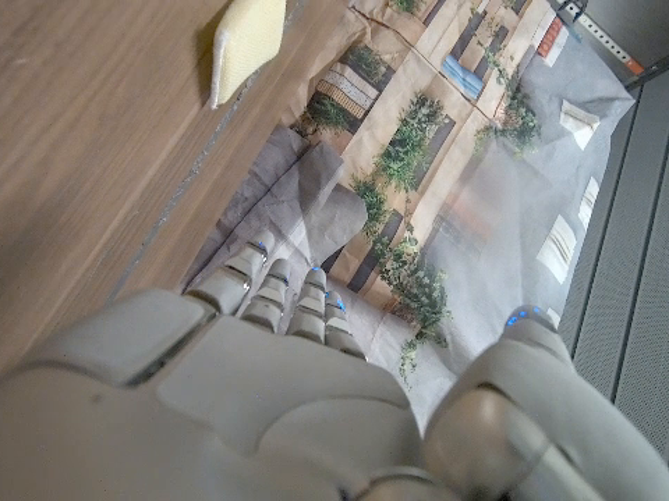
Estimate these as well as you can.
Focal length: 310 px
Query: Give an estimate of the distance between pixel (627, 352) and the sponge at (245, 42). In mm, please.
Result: About 1717 millimetres apart.
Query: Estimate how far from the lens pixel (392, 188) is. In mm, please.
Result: Approximately 708 millimetres.
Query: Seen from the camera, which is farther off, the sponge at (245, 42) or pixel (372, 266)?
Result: Looks like pixel (372, 266).
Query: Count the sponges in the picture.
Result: One
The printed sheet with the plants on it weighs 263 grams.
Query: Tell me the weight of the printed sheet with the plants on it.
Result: The printed sheet weighs 263 grams.
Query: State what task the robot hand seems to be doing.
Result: Handling a printed sheet or cloth
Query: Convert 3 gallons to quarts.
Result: 12 quarts
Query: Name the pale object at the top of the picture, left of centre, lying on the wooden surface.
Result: A yellow sponge
